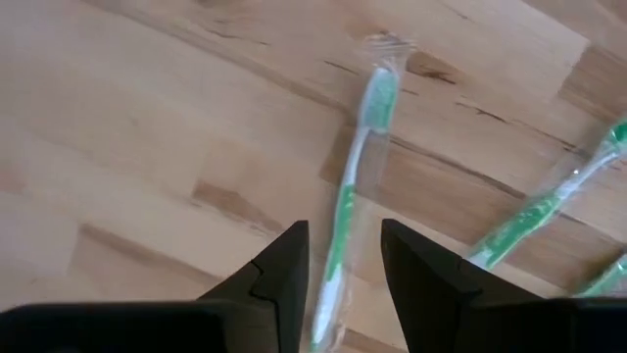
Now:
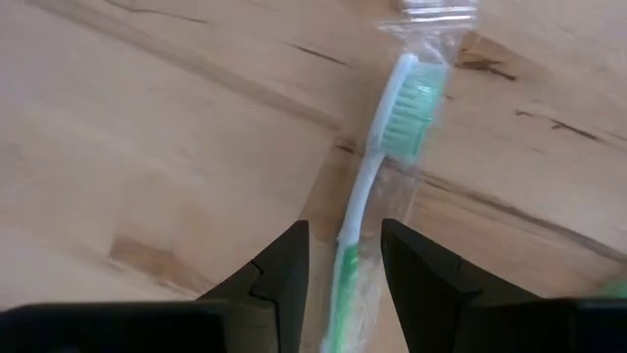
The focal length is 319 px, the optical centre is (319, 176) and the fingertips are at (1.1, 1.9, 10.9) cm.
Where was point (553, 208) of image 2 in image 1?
[480, 163]
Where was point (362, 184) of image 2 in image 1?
[356, 145]
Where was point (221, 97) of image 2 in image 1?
[275, 91]
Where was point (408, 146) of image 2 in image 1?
[380, 123]
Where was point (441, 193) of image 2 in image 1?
[408, 152]
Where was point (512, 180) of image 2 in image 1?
[455, 146]
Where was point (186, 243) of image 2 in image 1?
[247, 186]
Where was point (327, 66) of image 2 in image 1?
[342, 73]
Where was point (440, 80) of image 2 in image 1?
[395, 84]
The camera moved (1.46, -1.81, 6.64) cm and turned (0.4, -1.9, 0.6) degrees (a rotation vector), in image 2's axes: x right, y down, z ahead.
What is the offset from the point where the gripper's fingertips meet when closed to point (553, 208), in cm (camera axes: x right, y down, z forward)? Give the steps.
In image 1: (480, 163)
Lens distortion: small
With the camera's turn undone = (480, 163) rotated by (-0.4, 1.9, -0.6) degrees = (493, 163)
Shift in x = 493 - 553 = -60 px
Pixels from centre = 493 - 319 = 174 px
Depth = (focal length · move right - pixels from centre · move ahead) / shift = (319 · 1.46 - 174 · 6.64) / (-60) = (465.74 - 1155.36) / (-60) = -689.62 / (-60) = 11.5 cm
Right of the camera = (x - centre x) · depth / focal length = (553 - 319) · 11.5 / 319 = 8.4 cm
Down from the camera = (y - centre y) · depth / focal length = (208 - 176) · 11.5 / 319 = 1.2 cm
From the fingertips = (right, down, depth) - fingertips = (8.4, 1.2, 11.5) - (1.1, 1.9, 10.9) = (7.3, -0.7, 0.6) cm
Is that point where the fingertips would close? no
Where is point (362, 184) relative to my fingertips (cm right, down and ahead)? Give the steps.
In image 1: (356, 145)
Lens distortion: small
With the camera's turn undone = (356, 145) rotated by (-0.4, 1.9, -0.6) degrees = (366, 147)
Shift in y = 147 - 184 = -37 px
Pixels from centre = 147 - 176 = -29 px
Depth = (focal length · move down - pixels from centre · move ahead) / shift = (319 · (-1.81) - (-29) · 6.64) / (-37) = (-577.39 - (-192.56)) / (-37) = -384.83 / (-37) = 10.4 cm
Right of the camera = (x - centre x) · depth / focal length = (362 - 319) · 10.4 / 319 = 1.4 cm
Down from the camera = (y - centre y) · depth / focal length = (184 - 176) · 10.4 / 319 = 0.3 cm
From the fingertips = (right, down, depth) - fingertips = (1.4, 0.3, 10.4) - (1.1, 1.9, 10.9) = (0.3, -1.6, -0.5) cm
Is that point where the fingertips would close? maybe
